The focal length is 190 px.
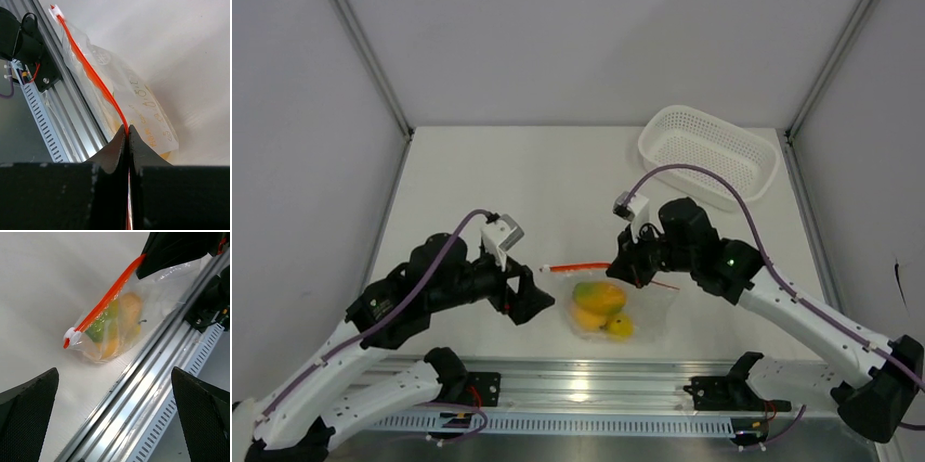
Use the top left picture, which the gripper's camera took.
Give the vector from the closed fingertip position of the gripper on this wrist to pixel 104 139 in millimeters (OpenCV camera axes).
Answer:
(-31, 33, 241)

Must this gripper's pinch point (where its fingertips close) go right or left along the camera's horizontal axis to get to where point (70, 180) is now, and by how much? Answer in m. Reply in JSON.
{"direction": "left", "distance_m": 0.017}

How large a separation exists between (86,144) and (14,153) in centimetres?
21.7

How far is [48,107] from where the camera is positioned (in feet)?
1.515

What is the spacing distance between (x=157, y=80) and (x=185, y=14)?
0.444 ft

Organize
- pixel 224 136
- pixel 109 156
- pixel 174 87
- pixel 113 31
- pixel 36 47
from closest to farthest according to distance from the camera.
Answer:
pixel 109 156 → pixel 224 136 → pixel 174 87 → pixel 113 31 → pixel 36 47

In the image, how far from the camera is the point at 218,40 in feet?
1.041

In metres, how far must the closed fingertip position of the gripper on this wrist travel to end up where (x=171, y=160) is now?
0.213

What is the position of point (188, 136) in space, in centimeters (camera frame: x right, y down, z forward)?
(13.1, 3.9, 32.4)

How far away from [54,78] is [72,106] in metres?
0.082

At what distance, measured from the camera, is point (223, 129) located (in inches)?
11.87

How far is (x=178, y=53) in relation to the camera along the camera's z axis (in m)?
0.345

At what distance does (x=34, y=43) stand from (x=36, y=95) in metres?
0.122

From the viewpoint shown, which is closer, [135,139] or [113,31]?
[135,139]

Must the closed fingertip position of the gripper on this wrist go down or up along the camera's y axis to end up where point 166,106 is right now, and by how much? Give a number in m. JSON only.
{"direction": "up", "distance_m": 0.034}

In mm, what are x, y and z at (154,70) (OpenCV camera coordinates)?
(77, -86, 362)

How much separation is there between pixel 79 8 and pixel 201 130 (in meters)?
0.395

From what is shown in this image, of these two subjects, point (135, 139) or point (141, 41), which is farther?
point (141, 41)

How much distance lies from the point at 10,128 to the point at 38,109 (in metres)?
0.103

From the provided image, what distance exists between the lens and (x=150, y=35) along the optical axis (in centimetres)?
37.2

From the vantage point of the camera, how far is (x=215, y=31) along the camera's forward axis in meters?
0.321

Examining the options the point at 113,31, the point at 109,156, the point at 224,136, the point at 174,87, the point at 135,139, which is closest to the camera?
the point at 109,156

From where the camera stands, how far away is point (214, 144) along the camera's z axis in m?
0.305

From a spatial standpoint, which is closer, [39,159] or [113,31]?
[113,31]

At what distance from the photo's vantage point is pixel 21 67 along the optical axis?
511 millimetres

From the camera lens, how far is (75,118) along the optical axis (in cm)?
42.6

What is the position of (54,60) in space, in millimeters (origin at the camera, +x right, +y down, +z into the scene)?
(-146, -132, 465)
